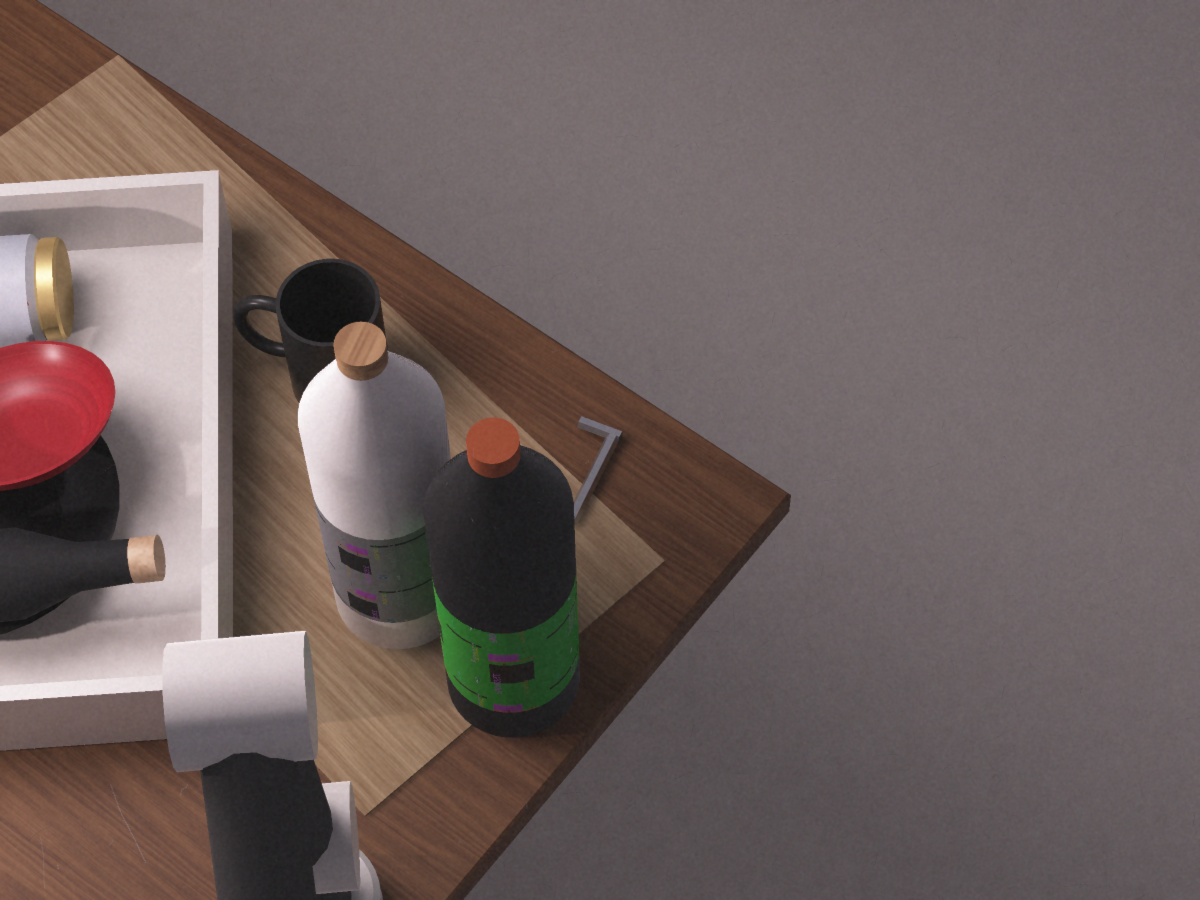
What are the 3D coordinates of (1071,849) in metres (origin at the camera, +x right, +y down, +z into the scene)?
(0.462, 0.391, 2.568)

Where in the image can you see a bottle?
(375, 484)

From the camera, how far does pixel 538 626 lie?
5.190ft

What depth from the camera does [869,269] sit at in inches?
114.56

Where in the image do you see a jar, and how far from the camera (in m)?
[34, 290], 1.805 m

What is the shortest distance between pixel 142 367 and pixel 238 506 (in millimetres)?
134

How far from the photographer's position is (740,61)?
3.056 meters

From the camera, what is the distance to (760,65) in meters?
3.053

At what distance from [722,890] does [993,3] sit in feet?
3.782

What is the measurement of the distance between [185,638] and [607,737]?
0.944 m

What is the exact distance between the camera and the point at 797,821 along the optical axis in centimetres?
258.5

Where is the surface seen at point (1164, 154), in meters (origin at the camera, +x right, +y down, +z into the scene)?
(0.642, -0.336, 2.985)

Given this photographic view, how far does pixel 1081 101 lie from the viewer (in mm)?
3023

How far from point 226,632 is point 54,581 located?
117 mm

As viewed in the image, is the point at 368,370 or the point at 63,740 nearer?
the point at 368,370

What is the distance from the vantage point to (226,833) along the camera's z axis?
1.295 m

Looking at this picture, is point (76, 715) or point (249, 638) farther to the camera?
point (76, 715)

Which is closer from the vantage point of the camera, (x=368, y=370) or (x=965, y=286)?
(x=368, y=370)

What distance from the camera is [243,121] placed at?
3019 mm
